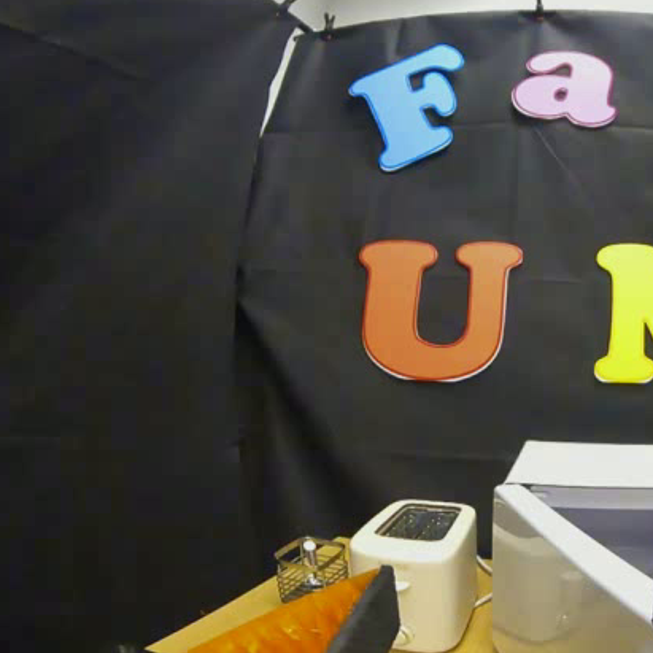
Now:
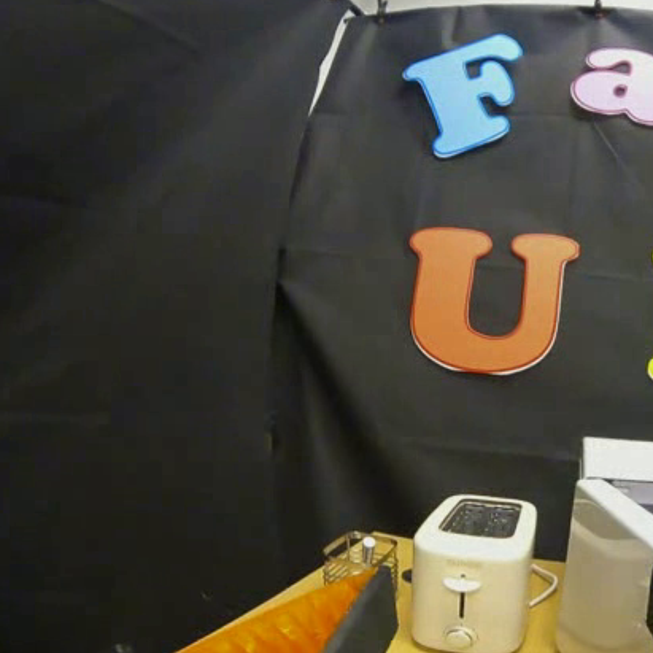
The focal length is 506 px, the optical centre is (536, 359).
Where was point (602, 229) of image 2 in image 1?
[546, 233]
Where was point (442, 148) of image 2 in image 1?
[388, 162]
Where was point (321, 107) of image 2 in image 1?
[272, 127]
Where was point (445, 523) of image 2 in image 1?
[384, 528]
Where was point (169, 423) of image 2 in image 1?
[140, 439]
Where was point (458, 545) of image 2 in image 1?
[391, 548]
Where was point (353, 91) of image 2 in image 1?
[302, 109]
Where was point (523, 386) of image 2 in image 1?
[472, 392]
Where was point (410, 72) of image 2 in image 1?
[356, 87]
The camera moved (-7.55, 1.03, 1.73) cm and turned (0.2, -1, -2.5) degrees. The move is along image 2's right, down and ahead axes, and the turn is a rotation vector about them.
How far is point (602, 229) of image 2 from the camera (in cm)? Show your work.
In image 1: (546, 233)
Lens distortion: too large to triangulate
Estimated depth ≈ 87.7 cm
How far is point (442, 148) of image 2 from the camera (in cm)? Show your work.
In image 1: (388, 162)
Lens distortion: too large to triangulate
Estimated depth ≈ 89.4 cm
